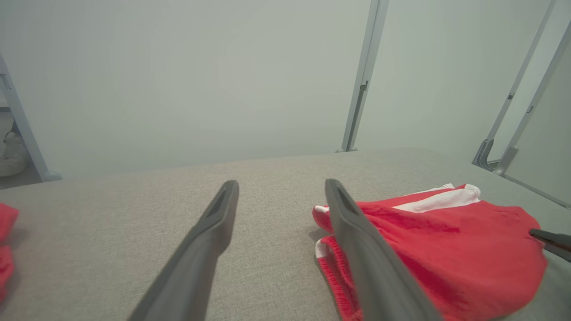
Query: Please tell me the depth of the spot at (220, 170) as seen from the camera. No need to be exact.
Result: About 40 cm.
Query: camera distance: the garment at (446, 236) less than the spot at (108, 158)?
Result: Yes
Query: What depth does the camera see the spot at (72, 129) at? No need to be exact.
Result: Roughly 55 cm from the viewpoint.
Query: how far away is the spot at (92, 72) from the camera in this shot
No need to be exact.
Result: It's 51 cm away.
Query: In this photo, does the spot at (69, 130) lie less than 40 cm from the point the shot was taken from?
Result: No
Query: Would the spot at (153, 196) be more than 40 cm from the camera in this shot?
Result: No
